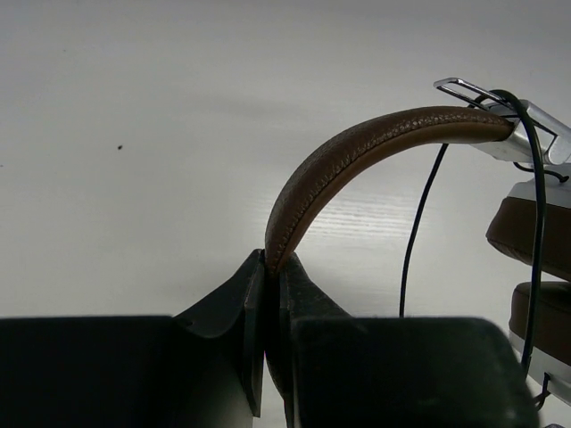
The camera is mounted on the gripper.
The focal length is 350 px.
**Question:** What's the distance to the spot at pixel [298, 29] from the camera position? Use cm.
**Answer:** 38.2

**Question:** What is the depth value of the spot at pixel [558, 195]? Use cm.
**Answer:** 14.0

**Question:** Is the spot at pixel [73, 311] nearer the camera than the spot at pixel [402, 264], or is it the reverse?
**Answer:** spot at pixel [73, 311]

**Question:** Say how far the spot at pixel [558, 195] is from the spot at pixel [211, 68]. Use cm.
**Answer:** 32.0

**Question:** Report the depth value at the spot at pixel [211, 68]. Use cm.
**Answer:** 35.5

